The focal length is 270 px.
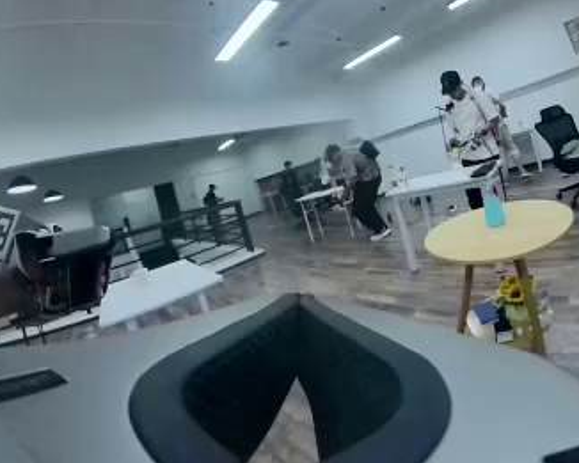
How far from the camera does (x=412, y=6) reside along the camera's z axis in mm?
3308

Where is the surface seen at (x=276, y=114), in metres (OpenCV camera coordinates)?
(-0.297, -2.462, 5.305)

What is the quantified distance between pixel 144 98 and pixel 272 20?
2.551m

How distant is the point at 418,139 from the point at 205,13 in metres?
5.438

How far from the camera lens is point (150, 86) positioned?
3.709 metres

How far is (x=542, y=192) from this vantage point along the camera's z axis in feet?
9.495

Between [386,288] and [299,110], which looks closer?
[386,288]

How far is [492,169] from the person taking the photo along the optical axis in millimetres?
1804

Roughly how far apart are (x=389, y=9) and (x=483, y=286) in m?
4.814

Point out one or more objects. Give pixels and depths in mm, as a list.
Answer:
- blue spray bottle (496, 211): 1010 mm

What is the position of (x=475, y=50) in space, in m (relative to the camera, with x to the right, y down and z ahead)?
(3.848, -3.422, 3.908)

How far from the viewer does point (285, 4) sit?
328.0cm

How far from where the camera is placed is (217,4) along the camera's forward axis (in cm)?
296.8

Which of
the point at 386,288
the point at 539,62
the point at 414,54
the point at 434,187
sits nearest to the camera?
the point at 434,187

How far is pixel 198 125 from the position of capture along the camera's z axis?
4.298m

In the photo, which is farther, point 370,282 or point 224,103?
point 224,103

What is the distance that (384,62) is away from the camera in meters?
5.483

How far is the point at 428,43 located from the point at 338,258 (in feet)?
16.611
